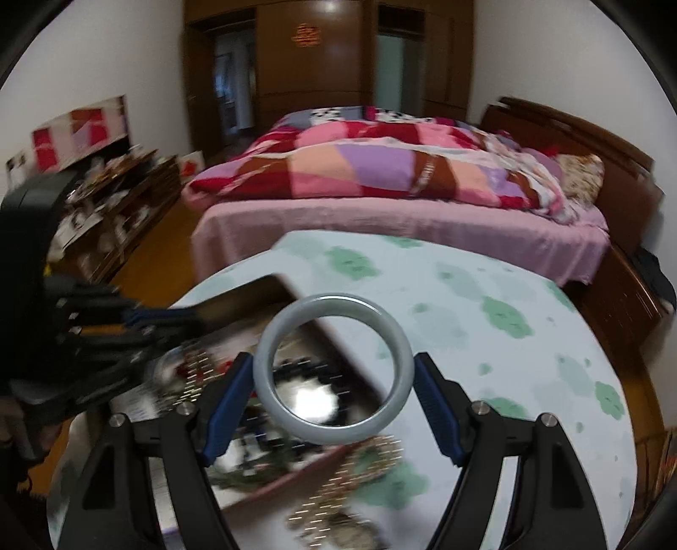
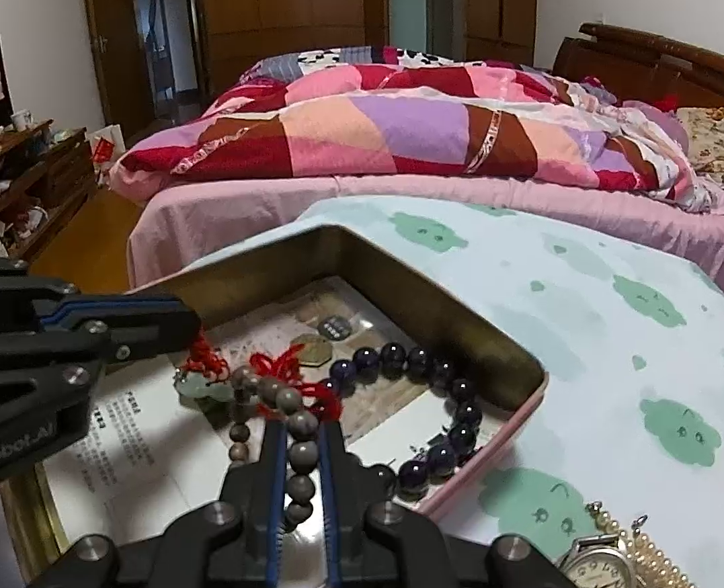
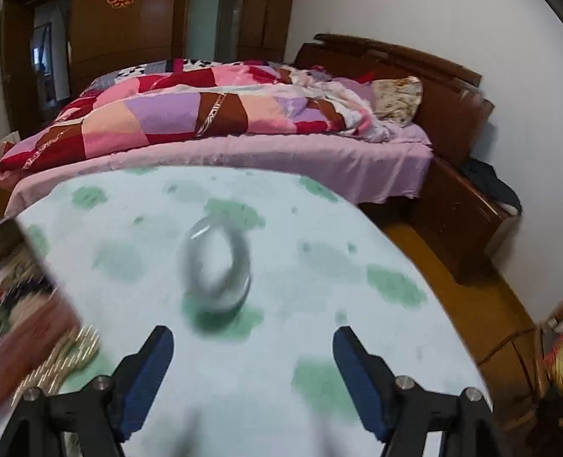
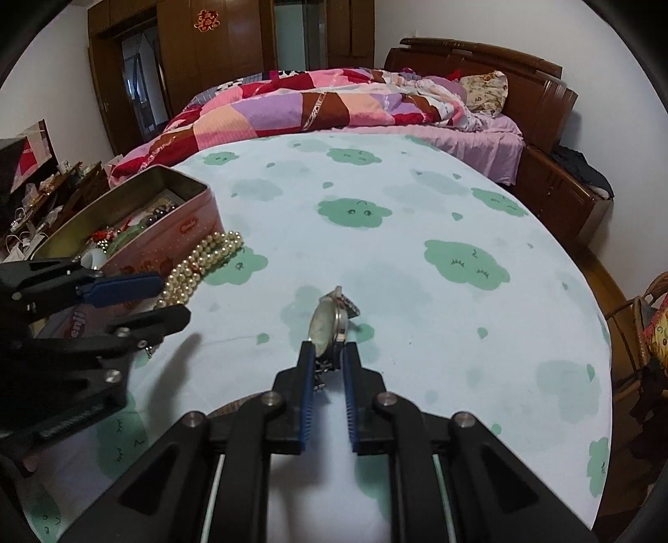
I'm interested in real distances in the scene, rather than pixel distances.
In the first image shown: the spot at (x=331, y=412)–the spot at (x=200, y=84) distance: 150.9 inches.
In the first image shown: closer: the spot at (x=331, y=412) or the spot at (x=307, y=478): The spot at (x=307, y=478).
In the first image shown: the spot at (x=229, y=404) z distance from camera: 3.3 inches.
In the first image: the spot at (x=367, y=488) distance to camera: 5.4 inches.
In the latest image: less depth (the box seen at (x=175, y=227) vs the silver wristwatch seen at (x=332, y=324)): The silver wristwatch.
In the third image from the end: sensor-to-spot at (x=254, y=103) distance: 42.2 inches.
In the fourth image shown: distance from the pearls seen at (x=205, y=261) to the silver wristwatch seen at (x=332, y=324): 4.7 inches.
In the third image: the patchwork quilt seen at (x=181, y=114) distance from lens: 29.9 inches.
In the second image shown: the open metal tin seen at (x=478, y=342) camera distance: 7.3 inches.
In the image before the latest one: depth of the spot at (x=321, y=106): 43.4 inches.
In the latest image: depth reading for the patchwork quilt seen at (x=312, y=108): 30.2 inches.
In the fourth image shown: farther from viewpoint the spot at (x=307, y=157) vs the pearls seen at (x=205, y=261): The spot at (x=307, y=157).
